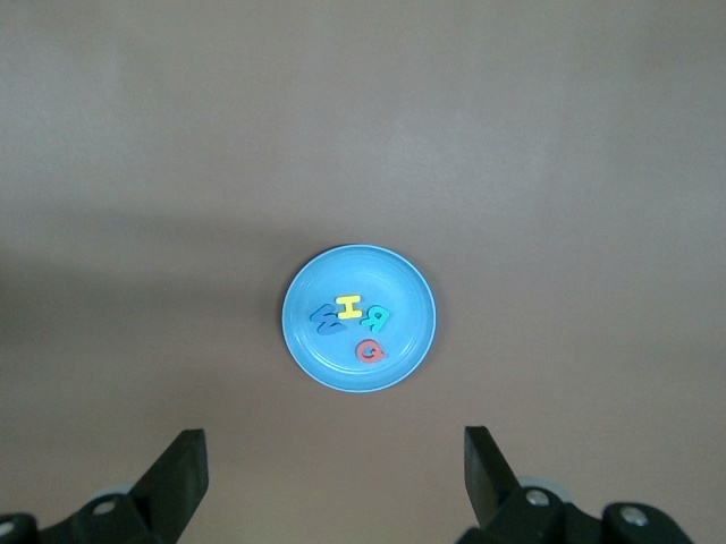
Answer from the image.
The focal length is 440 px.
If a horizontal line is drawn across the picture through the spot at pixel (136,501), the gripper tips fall above it.
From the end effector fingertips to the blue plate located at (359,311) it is 41.0 cm.
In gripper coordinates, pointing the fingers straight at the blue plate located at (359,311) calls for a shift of 0.6 cm right and 3.6 cm down.
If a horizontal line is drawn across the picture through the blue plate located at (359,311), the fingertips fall below it.
